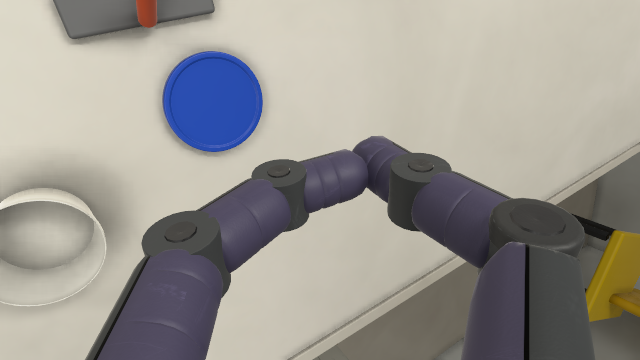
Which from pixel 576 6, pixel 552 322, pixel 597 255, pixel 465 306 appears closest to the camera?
pixel 552 322

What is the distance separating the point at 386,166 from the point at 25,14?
0.35 meters

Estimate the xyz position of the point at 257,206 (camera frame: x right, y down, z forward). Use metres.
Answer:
(-0.016, 0.007, 0.101)

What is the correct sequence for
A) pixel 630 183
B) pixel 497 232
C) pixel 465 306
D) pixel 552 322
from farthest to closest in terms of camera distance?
1. pixel 630 183
2. pixel 465 306
3. pixel 497 232
4. pixel 552 322

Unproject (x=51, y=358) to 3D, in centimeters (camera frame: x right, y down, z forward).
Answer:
(-28.2, 18.7, 40.7)

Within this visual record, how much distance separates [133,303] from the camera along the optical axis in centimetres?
7.2

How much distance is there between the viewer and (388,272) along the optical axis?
0.65 metres

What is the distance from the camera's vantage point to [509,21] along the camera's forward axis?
2.008 ft

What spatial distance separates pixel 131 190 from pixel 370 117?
30.8 centimetres

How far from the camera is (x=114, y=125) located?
371 millimetres

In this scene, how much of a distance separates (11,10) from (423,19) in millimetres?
448

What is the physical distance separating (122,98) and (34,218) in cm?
13.7

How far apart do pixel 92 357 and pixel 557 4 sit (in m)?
0.81

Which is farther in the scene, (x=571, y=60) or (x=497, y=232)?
(x=571, y=60)

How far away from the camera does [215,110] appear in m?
0.41

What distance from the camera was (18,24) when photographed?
31.4cm

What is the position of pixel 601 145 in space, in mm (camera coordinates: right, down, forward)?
(655, -80, 902)

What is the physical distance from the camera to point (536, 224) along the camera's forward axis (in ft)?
0.28

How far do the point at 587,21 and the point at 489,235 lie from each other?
83.8cm

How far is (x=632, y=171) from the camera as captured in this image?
244.1 centimetres

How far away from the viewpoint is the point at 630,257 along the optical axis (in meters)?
1.93

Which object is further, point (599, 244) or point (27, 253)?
point (599, 244)

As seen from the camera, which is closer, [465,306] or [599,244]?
[465,306]
